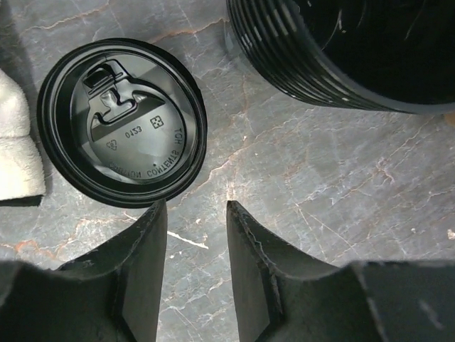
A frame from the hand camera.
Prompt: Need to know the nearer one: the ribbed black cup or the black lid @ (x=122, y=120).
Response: Pretty sure it's the ribbed black cup.

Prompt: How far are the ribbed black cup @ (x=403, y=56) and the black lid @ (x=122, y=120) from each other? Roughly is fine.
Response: 0.14 m

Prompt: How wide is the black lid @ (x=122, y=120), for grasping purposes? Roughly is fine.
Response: Something like 0.09 m.

